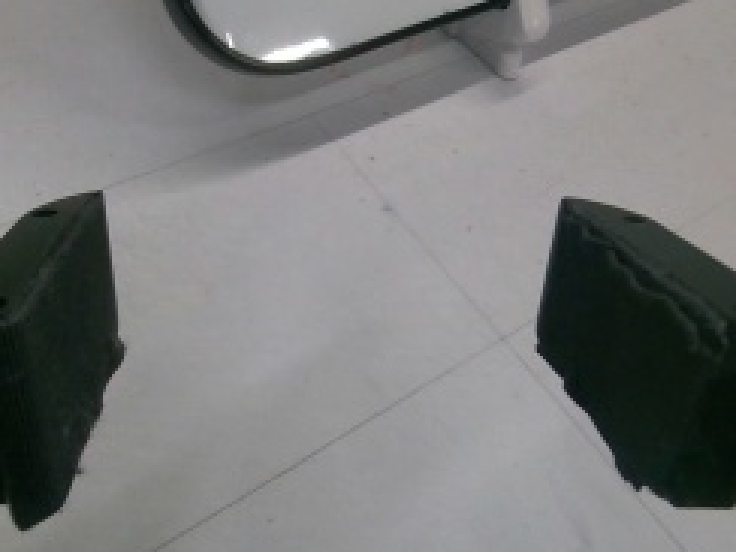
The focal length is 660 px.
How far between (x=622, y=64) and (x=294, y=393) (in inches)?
7.43

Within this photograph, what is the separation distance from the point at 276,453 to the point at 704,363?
3.73 inches

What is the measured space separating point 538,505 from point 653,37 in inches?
8.07

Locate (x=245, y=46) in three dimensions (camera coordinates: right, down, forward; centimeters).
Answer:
(-3.2, -6.0, 17.2)

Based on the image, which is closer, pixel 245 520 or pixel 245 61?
pixel 245 520

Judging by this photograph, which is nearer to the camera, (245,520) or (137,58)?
(245,520)

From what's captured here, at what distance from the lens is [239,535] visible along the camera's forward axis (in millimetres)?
134

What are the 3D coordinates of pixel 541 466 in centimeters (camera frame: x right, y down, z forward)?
(4.1, 4.6, 16.1)

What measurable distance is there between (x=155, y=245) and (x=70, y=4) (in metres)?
0.106

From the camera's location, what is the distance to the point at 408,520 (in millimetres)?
145

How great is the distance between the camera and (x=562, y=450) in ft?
0.540

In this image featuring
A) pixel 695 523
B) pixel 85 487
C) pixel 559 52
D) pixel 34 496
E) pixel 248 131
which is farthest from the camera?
pixel 559 52

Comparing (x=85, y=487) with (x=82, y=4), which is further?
(x=82, y=4)

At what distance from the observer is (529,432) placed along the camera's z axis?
0.165 metres

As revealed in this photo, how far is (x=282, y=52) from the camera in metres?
0.179

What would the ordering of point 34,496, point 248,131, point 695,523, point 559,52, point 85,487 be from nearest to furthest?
point 34,496
point 85,487
point 695,523
point 248,131
point 559,52

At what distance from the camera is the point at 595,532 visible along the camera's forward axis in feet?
0.507

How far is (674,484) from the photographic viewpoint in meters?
0.083

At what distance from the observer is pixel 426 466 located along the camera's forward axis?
15.4cm

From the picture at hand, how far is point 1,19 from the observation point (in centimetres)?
20.5

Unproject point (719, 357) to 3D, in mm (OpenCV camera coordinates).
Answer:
(39, 9, 78)

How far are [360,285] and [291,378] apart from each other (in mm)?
35

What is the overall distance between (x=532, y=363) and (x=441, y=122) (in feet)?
0.289
